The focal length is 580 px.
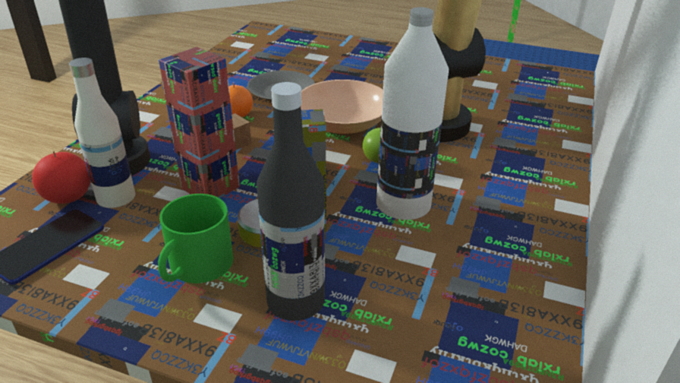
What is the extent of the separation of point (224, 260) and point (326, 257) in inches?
5.66

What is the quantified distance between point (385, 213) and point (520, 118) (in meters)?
0.435

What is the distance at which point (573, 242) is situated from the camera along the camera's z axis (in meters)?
0.860

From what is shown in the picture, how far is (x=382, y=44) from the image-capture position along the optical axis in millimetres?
1485

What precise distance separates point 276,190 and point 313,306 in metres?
0.183

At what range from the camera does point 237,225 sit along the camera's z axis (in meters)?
0.882

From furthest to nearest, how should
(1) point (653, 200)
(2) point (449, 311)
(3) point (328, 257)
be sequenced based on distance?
1. (3) point (328, 257)
2. (2) point (449, 311)
3. (1) point (653, 200)

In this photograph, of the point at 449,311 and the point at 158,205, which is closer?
the point at 449,311

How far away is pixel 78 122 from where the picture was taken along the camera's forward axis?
2.739ft

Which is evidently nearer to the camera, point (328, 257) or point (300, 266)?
point (300, 266)

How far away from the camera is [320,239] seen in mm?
678

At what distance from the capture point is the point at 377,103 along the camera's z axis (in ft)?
3.810

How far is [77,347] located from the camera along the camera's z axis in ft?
2.299

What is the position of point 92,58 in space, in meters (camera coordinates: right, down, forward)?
(-0.377, -0.203, 0.882)

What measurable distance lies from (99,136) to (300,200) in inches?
15.24

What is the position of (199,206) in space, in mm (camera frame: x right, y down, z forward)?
(-196, 21, 811)

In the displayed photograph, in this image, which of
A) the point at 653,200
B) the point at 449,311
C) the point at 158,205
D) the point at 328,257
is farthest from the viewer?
the point at 158,205

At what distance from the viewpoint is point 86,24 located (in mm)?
856

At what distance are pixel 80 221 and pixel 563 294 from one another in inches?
27.68

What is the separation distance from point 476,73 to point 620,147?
0.348 metres

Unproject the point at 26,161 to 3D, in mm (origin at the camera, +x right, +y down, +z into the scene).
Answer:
(-1314, -126, 2423)

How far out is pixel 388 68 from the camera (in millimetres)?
787
